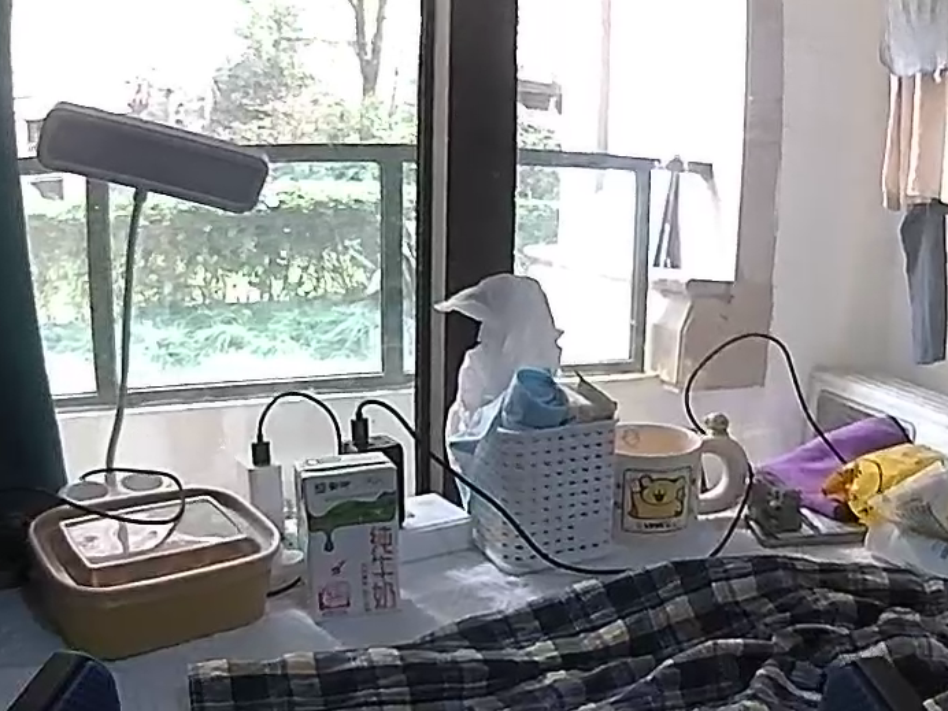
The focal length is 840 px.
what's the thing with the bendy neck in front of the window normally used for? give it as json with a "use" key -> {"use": "lighting up a desk or work area"}
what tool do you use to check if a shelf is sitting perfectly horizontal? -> a spirit level
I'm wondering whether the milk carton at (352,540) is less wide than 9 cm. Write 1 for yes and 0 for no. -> 1
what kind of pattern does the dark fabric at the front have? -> it has a plaid check pattern.
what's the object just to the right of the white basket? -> it's a big mug with a chunky handle.
